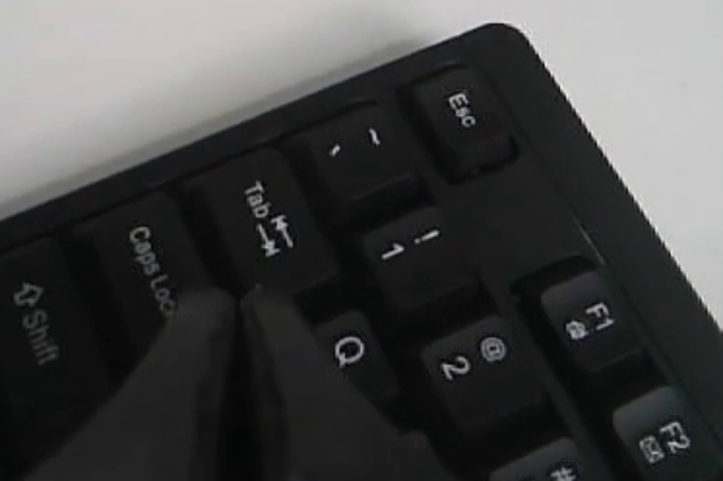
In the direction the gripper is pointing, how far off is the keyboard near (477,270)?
Approx. 1.2 in.

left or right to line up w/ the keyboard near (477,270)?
Right.

